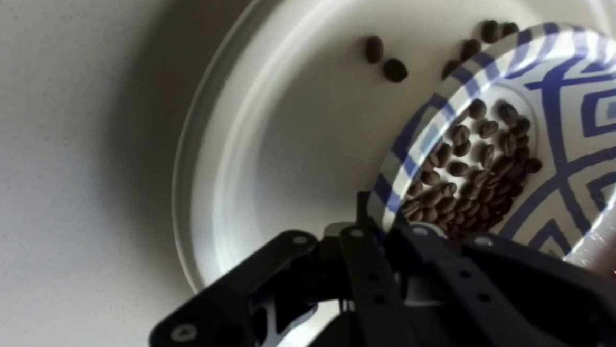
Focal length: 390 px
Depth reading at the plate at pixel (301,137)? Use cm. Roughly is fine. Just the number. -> 14
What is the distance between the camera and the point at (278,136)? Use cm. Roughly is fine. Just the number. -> 14
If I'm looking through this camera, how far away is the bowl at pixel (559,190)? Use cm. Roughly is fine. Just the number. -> 18
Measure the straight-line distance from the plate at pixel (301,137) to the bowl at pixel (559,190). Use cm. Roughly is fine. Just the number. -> 13
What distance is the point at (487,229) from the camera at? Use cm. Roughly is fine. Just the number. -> 20
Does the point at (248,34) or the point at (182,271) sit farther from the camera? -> point at (182,271)
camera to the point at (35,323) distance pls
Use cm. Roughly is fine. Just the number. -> 16
